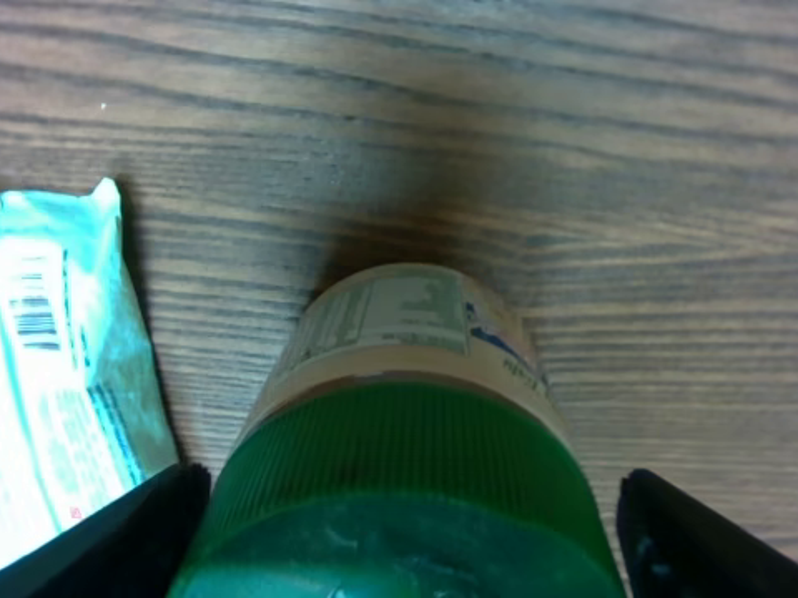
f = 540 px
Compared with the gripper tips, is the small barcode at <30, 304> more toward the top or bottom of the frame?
The small barcode at <30, 304> is nearer the top of the frame than the gripper tips.
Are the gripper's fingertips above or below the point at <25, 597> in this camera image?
The gripper's fingertips appear above the point at <25, 597> in the camera image.
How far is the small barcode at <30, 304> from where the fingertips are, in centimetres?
Close to 10.2 cm.
